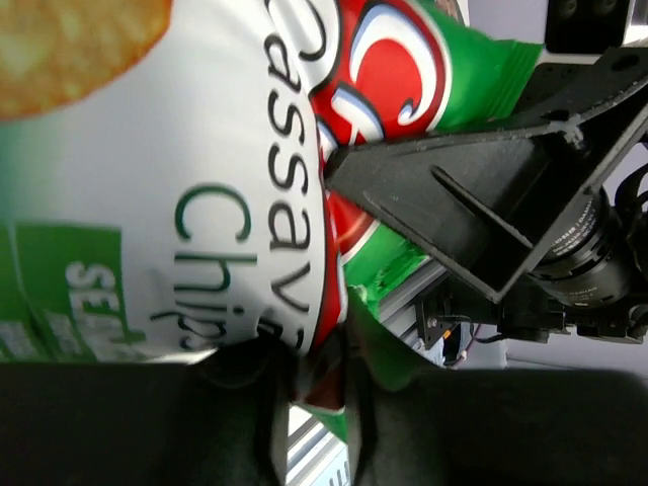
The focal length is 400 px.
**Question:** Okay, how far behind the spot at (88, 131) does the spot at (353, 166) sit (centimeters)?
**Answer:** 4.4cm

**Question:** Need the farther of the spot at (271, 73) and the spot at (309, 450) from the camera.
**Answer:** The spot at (309, 450)

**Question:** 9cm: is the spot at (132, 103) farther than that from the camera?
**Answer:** No

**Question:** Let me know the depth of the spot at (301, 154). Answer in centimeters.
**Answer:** 8.5cm

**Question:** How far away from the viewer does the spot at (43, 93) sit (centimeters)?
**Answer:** 6.7cm

